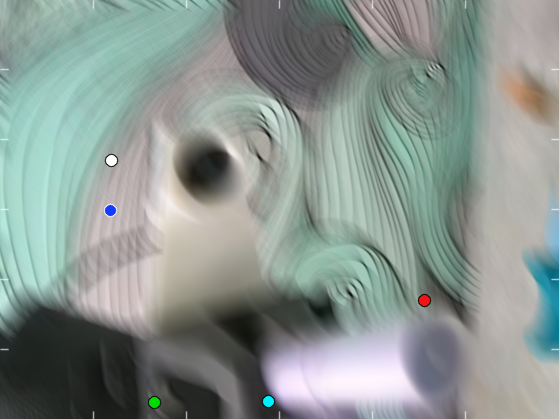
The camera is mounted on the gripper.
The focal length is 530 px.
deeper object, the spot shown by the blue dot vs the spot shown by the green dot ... spot shown by the blue dot
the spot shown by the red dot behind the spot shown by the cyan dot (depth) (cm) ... 54.3
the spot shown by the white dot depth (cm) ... 70.3
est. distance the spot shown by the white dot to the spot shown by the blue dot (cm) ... 5.5
